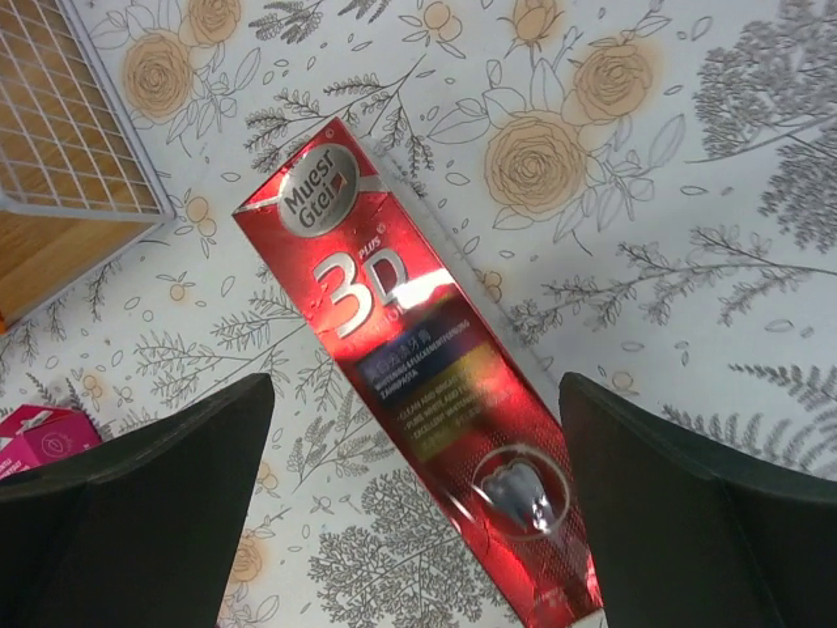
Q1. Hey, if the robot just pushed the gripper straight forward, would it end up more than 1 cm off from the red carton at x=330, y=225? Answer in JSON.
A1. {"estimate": true}

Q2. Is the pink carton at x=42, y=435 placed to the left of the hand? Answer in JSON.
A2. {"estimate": true}

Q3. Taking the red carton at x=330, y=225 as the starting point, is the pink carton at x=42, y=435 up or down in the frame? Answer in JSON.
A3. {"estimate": "down"}

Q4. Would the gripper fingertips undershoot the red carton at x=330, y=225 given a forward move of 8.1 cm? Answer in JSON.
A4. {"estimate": false}

